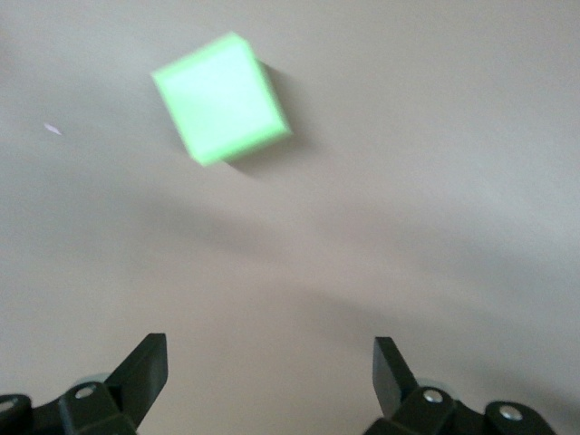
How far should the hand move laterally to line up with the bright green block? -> Left by 1.5 inches.
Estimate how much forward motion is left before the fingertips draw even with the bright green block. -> 2.6 inches.
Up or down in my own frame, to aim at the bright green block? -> Up.
